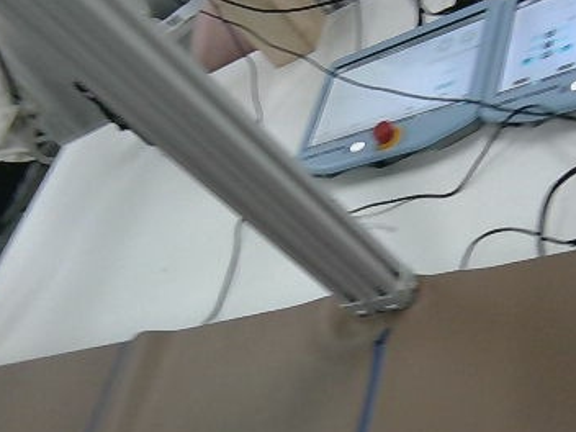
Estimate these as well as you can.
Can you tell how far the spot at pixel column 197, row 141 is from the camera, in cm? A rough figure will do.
53
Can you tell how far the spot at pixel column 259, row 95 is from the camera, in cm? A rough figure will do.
135
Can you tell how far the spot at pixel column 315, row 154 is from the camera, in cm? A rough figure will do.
105
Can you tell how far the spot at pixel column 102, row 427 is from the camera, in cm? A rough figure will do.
86
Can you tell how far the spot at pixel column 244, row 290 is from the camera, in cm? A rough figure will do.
103
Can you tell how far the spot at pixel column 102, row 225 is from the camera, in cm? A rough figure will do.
147
